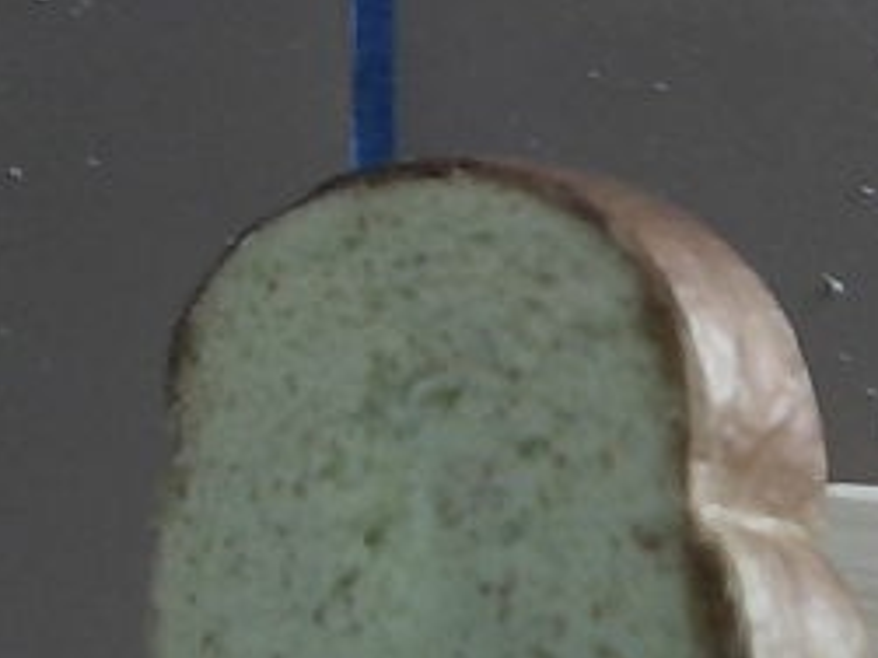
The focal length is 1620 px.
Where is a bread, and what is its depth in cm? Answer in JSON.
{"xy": [498, 600], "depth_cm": 15.6}
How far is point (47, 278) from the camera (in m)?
0.36
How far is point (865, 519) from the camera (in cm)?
26.6
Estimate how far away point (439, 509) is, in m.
0.16
